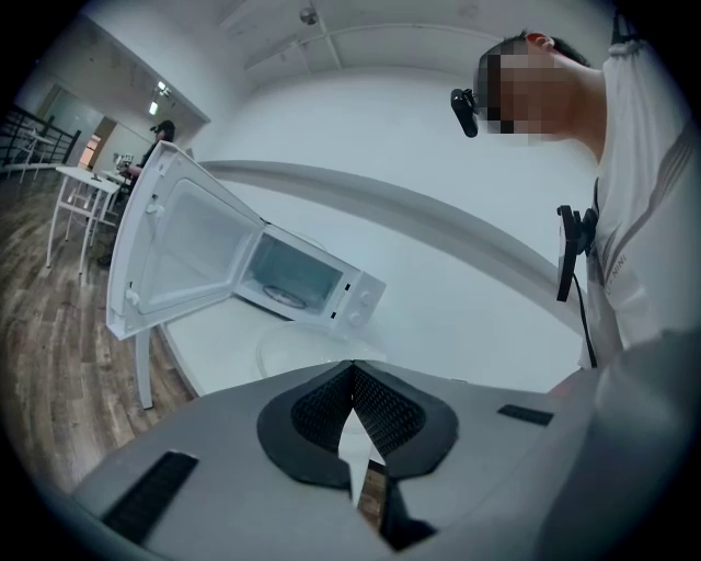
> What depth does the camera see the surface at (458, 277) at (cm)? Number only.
74.4
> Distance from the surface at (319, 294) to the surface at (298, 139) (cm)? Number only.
111.5
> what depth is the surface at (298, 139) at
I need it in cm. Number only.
93.7
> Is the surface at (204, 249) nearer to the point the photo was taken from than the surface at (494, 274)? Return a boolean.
true
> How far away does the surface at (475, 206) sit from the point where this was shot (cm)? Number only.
60.9
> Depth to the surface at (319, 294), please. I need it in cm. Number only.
73.2
